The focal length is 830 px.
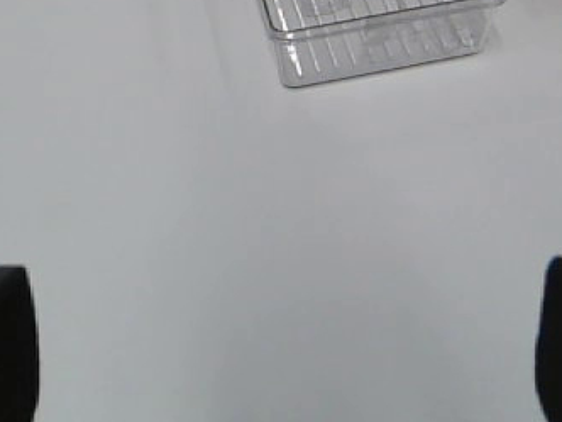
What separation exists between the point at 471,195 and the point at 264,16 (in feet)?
0.491

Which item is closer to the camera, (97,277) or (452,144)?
(97,277)

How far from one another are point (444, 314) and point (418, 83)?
142mm

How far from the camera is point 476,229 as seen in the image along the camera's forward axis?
415mm

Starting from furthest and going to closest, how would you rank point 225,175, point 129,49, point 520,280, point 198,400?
point 129,49
point 225,175
point 520,280
point 198,400

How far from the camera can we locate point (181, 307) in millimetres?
397

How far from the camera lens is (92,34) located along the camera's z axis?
49.8 cm

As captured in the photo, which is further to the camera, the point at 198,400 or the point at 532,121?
the point at 532,121

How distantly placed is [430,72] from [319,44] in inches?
2.74

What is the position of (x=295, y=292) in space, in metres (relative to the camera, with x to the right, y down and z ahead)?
(0.007, 0.038, 0.399)

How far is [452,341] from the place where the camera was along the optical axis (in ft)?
1.259

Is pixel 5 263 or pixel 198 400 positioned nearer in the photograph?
pixel 198 400

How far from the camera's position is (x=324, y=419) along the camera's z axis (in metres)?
0.366

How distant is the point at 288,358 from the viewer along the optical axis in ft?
1.252

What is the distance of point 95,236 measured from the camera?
1.376 ft

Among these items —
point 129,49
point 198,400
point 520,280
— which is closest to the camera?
point 198,400

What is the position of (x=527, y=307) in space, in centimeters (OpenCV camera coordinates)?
(11.2, 4.3, 39.1)

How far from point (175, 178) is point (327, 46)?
0.366ft

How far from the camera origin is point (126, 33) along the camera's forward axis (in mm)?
498

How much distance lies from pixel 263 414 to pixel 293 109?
17.0cm

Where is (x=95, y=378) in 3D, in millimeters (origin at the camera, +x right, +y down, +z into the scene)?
(-81, 72, 380)

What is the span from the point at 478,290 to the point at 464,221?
1.50 inches

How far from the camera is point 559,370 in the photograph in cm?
11.7
